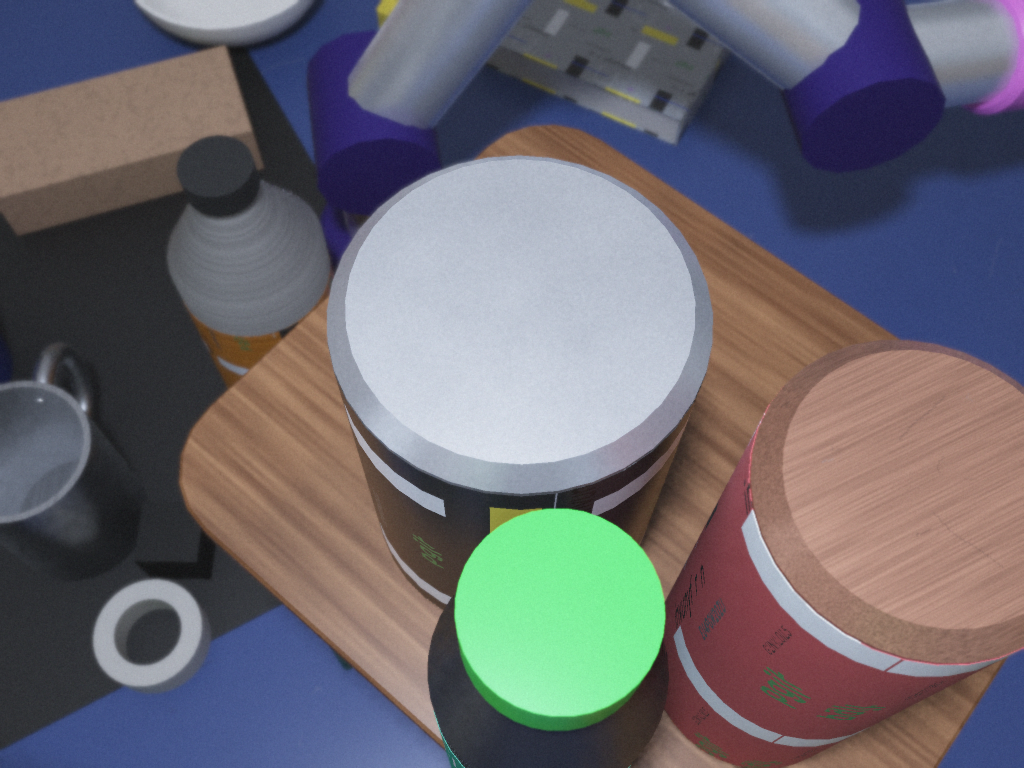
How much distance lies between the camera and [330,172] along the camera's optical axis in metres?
0.509

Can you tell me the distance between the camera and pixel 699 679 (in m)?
0.234

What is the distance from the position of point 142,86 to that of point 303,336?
1.273 ft

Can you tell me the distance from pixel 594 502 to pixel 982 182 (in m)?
0.555

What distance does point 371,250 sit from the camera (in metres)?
0.212

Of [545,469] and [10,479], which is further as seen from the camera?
[10,479]

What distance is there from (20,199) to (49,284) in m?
0.049

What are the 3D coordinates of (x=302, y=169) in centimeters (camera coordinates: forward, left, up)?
(66.7, 12.7, 13.0)

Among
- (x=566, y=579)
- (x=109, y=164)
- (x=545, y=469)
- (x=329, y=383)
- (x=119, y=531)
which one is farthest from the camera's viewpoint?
(x=109, y=164)

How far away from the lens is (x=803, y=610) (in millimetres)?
165

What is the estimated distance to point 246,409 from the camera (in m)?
0.317

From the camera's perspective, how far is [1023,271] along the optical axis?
0.642 meters

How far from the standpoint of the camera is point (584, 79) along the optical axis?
2.199 feet

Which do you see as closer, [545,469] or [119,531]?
[545,469]

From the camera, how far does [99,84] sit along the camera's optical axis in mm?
646

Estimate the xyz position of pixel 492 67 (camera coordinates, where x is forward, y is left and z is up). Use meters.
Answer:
(0.703, 0.012, 0.202)

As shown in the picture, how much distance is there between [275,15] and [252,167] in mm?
270

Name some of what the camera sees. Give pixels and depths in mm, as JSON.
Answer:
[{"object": "can", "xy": [853, 555], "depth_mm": 161}]
